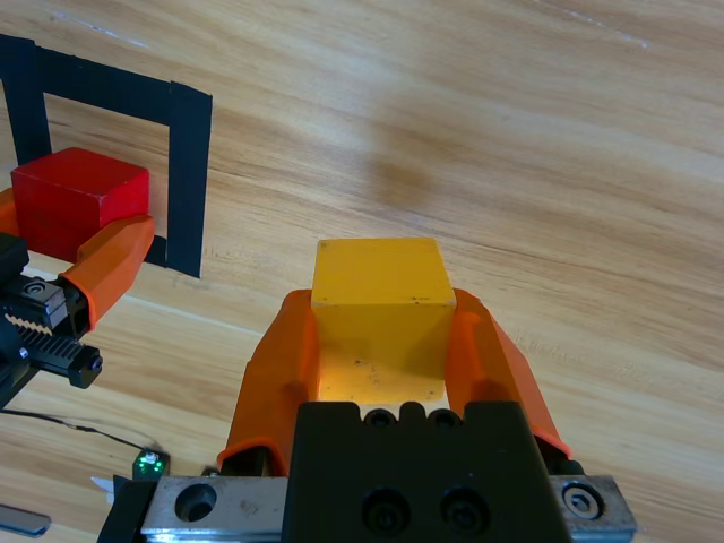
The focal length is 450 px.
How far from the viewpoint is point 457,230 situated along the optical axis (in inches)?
8.61

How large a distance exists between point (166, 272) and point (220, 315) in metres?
0.039

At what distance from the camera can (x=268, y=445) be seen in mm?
88

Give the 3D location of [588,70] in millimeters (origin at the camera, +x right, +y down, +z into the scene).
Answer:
(91, -84, 175)

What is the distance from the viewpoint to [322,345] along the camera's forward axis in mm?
135

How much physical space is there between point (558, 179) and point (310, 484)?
0.180 m

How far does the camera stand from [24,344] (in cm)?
16.8

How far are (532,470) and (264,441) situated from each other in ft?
0.164

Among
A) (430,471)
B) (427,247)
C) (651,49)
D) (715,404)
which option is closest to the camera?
(430,471)

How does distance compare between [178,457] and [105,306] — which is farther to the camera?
[178,457]

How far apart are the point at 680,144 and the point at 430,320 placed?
5.72 inches

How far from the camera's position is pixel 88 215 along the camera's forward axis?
193mm

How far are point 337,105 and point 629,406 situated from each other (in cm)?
24.1

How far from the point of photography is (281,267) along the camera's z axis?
0.798 feet

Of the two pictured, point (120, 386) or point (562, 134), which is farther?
point (120, 386)

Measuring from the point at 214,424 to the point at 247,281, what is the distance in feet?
0.439

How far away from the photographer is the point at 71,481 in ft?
1.277

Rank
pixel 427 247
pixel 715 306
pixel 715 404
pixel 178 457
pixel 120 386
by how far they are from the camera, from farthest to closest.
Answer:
pixel 178 457
pixel 120 386
pixel 715 404
pixel 715 306
pixel 427 247

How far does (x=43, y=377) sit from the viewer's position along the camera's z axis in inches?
12.54

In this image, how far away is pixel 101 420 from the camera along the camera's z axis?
33.7cm

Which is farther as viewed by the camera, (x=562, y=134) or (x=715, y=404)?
(x=715, y=404)

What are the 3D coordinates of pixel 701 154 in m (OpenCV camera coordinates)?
(0.145, -0.054, 0.186)

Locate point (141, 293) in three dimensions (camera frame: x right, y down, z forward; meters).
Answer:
(-0.132, 0.008, 0.266)
